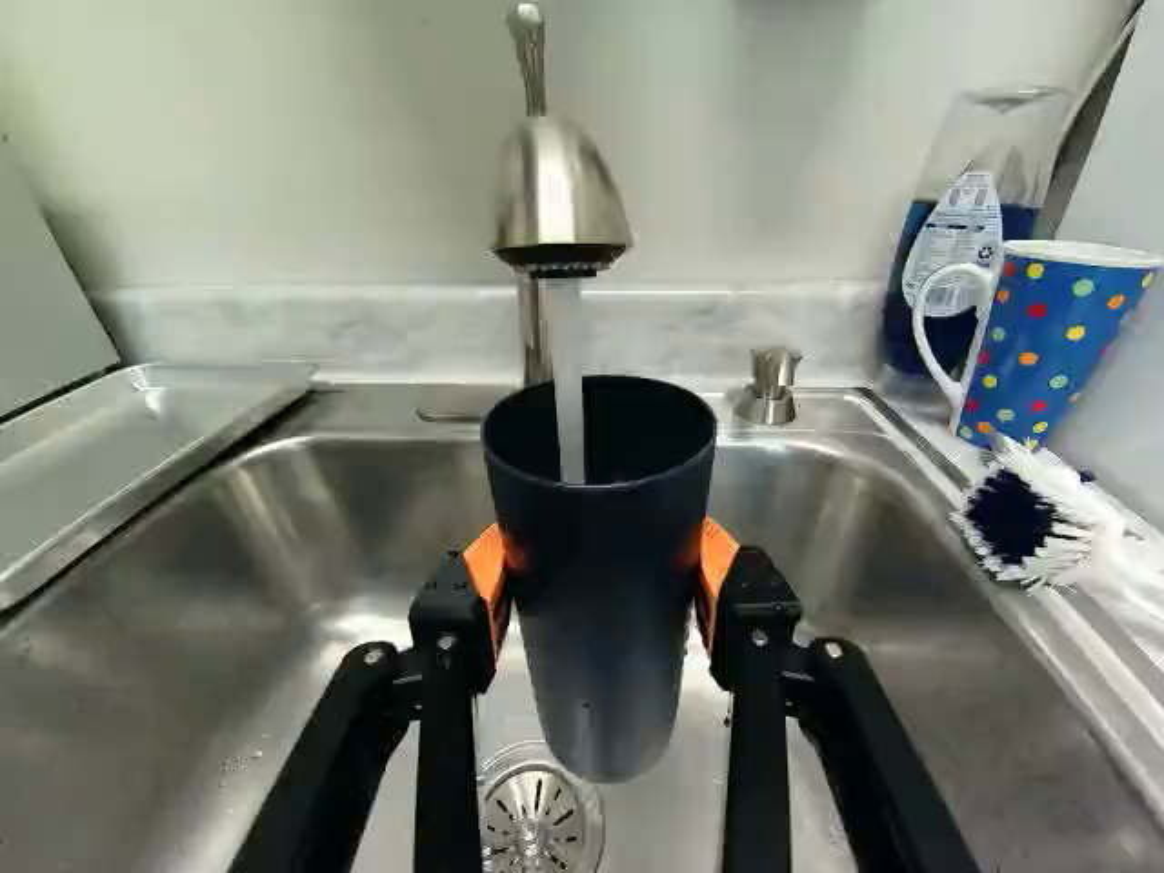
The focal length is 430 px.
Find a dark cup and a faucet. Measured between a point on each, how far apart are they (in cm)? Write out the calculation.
Dark cup: pixel (588, 668), depth ≈ 14.3 cm
Faucet: pixel (564, 228), depth ≈ 14.0 cm
Gap in the image plane ≈ 14.5 cm
Depth gap = 14.3 − 14.0 = 0.3 cm
Distance = √(gap in the image plane² + depth gap²) = √(14.5² + 0.3²) = 14.5 cm
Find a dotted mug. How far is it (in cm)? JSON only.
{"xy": [1052, 317], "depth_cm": 27.3}
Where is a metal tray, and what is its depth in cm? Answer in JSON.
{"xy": [151, 426], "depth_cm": 41.5}
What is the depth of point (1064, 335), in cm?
27.4
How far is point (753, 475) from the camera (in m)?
0.37
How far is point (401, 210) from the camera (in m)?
0.42
